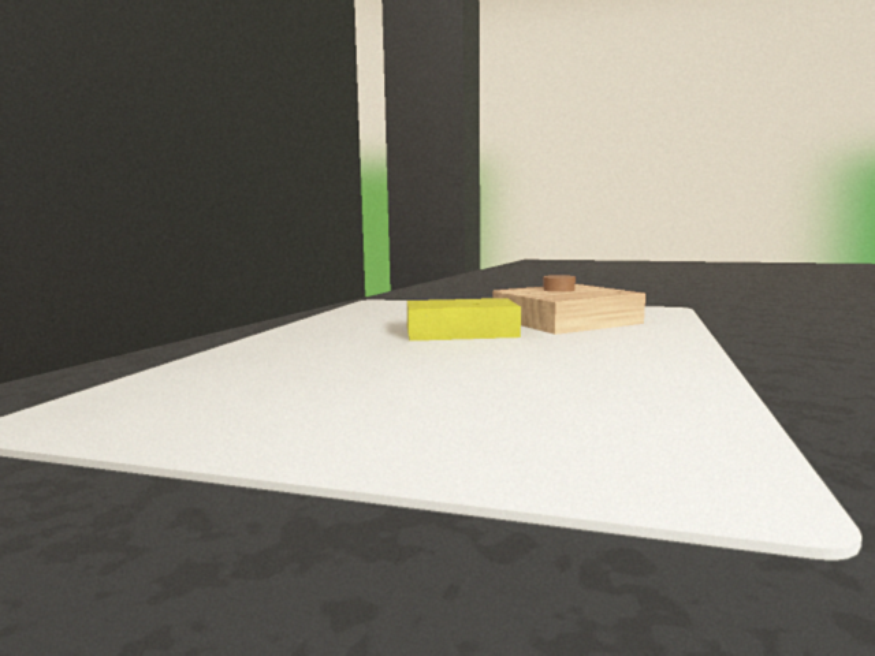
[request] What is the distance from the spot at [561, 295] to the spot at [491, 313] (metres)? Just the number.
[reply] 0.065
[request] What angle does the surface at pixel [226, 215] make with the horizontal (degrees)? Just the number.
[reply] 90
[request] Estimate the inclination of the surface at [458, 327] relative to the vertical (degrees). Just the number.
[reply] 0
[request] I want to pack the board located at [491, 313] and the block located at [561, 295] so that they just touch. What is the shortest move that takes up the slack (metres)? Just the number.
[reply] 0.009
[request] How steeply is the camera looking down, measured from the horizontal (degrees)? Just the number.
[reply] 10
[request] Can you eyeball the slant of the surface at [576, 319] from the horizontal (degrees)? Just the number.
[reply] 90
